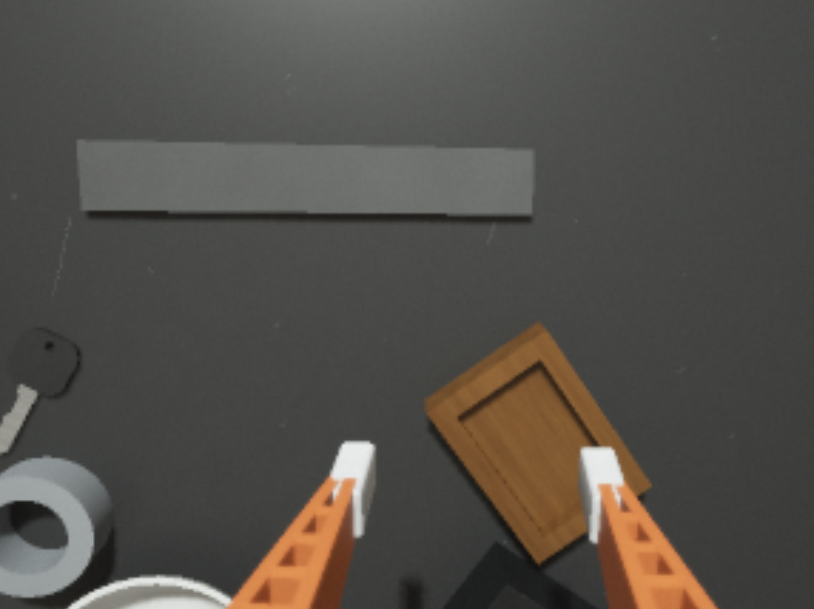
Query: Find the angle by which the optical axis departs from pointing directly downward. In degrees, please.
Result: 11°
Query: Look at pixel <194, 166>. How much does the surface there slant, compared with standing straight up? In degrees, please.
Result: 90°
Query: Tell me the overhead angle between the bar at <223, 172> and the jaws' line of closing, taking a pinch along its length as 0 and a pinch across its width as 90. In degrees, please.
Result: 0°
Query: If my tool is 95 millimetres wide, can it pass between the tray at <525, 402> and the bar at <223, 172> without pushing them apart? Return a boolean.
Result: False
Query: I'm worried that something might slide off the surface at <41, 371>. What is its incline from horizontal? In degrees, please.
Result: 0°
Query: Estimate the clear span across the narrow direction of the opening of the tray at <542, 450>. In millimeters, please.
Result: 43 millimetres
